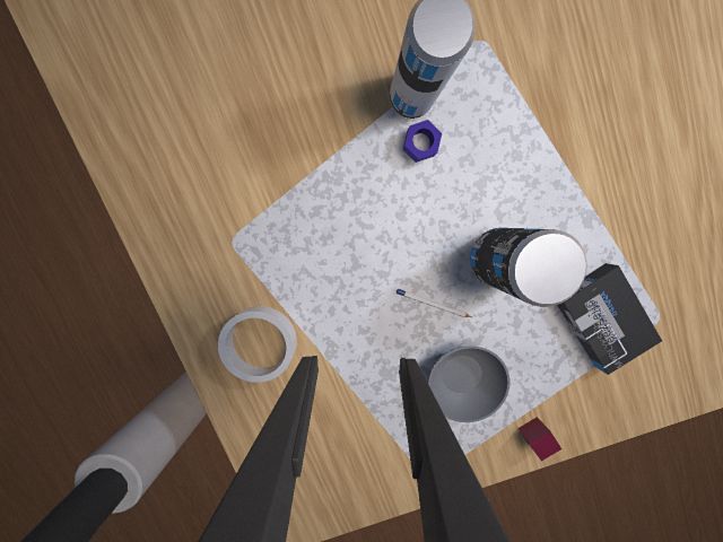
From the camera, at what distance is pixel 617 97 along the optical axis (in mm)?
373

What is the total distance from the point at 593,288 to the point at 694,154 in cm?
20.6

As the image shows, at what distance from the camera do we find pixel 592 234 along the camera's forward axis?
39.7 centimetres

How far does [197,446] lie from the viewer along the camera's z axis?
57.88 inches

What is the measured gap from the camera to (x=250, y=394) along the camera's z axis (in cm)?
42.4

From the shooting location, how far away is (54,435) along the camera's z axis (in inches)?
57.11

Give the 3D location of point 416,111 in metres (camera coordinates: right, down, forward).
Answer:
(0.060, -0.176, 0.344)

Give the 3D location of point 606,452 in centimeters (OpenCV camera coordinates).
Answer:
(117.7, 87.2, 150.7)

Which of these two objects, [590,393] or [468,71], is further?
[590,393]

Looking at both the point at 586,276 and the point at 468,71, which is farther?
the point at 586,276

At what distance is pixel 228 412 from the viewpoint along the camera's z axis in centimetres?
42.7

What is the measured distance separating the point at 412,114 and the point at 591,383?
0.42 meters

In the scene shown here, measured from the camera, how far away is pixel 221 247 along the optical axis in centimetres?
39.3

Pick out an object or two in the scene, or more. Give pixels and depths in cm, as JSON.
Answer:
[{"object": "nut", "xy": [429, 133], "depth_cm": 36.4}, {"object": "bowl", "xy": [469, 383], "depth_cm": 42.1}, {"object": "pencil", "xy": [432, 303], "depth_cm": 40.1}, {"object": "block", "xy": [539, 438], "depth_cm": 40.6}, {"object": "can", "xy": [430, 53], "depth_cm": 23.9}, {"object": "box", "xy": [609, 320], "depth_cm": 39.1}]

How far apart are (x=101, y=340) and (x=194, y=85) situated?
1.49 meters

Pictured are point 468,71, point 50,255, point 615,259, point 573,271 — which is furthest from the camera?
point 50,255

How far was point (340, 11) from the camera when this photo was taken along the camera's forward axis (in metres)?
0.35

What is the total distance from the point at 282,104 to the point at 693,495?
8.110 feet
